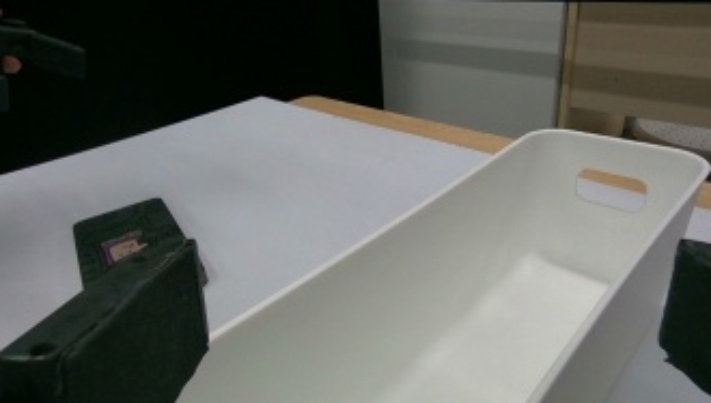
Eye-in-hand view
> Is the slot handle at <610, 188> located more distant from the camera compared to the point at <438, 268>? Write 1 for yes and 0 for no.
1
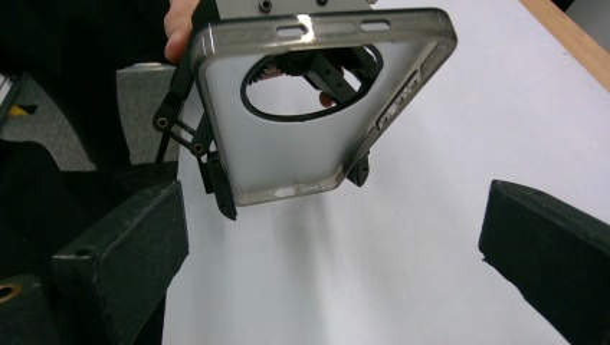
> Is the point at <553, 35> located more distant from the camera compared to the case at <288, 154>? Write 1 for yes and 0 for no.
1
